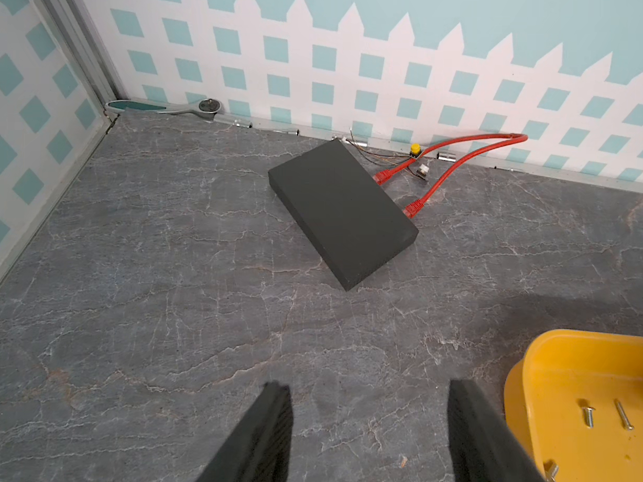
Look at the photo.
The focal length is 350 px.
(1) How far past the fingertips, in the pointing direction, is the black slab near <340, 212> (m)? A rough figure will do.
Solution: The black slab near <340, 212>: 0.28 m.
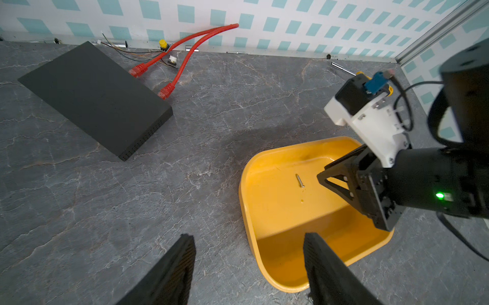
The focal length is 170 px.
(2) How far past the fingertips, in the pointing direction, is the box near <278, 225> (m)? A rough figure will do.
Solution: The box near <278, 225>: 0.13 m.
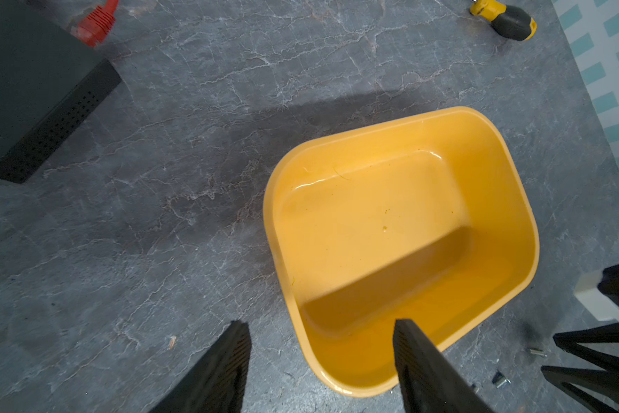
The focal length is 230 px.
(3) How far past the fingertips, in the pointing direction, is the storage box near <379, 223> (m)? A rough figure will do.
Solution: The storage box near <379, 223>: 0.14 m.
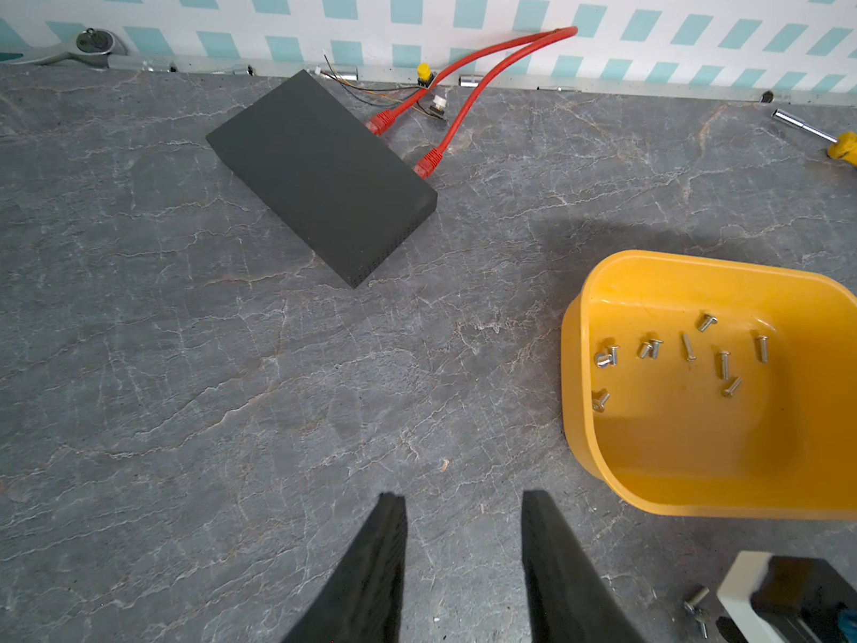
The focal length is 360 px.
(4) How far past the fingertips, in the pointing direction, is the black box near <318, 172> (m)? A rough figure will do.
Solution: The black box near <318, 172>: 0.24 m.
